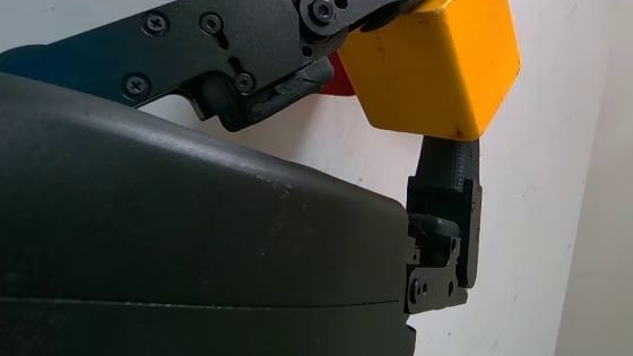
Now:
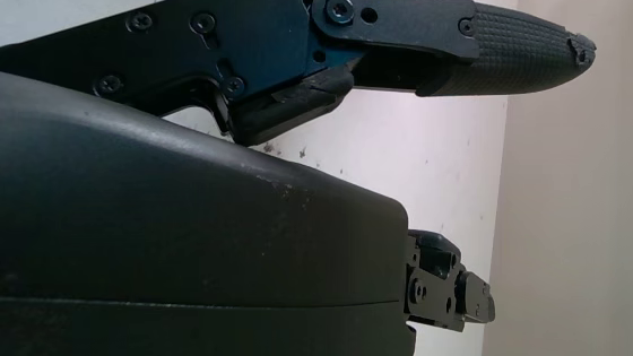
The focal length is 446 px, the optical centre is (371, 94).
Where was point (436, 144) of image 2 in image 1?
[461, 315]
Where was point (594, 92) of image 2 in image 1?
out of view
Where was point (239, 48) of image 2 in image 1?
on the gripper
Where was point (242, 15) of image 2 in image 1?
on the gripper
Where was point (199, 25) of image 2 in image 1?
on the gripper
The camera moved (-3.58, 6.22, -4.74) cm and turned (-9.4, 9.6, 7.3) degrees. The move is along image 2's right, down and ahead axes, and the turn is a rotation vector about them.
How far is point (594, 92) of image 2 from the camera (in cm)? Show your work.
Same point in image 1: out of view, so can't triangulate
Estimated depth ≈ 69.7 cm
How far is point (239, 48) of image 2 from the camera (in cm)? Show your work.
Same point in image 1: it moves with the camera, so can't triangulate
Estimated depth ≈ 8.0 cm
